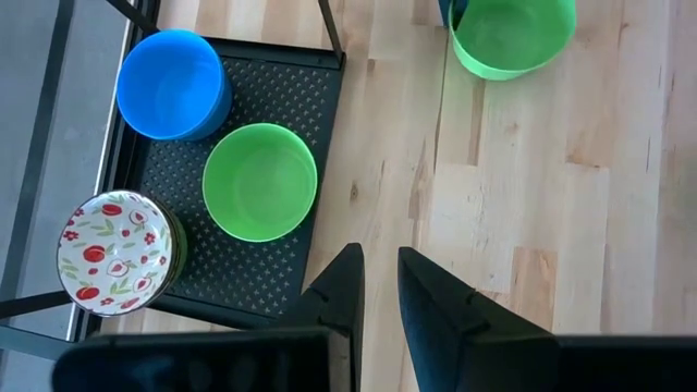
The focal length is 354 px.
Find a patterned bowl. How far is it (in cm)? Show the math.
Location: (114, 250)
Edge pixels: (56, 264), (177, 241)
Size in the image = sqrt((177 - 56)^2 + (264 - 241)^2) = 123 px
True size ≈ 12.2 cm
Distance = focal length * true size / size in the image = 354 * 12.2 / 123 = 35.1 cm
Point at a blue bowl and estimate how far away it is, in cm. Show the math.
Location: (172, 84)
Edge pixels: (117, 84), (230, 84)
Size in the image = 230 - 117 = 113 px
True size ≈ 12.5 cm
Distance = focal length * true size / size in the image = 354 * 12.5 / 113 = 39.2 cm
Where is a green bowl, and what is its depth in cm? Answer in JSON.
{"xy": [259, 180], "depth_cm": 39.0}
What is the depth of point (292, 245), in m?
0.386
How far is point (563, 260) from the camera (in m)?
0.353
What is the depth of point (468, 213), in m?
0.369
